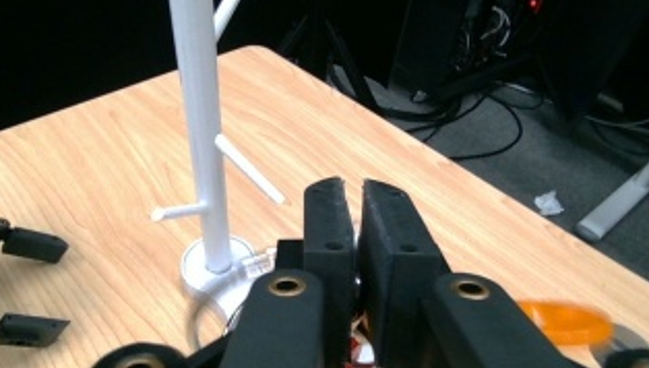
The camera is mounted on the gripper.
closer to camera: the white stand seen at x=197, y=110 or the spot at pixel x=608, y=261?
The white stand seen at x=197, y=110

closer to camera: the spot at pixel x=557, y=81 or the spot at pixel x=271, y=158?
The spot at pixel x=271, y=158

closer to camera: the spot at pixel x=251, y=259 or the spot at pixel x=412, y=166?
The spot at pixel x=251, y=259

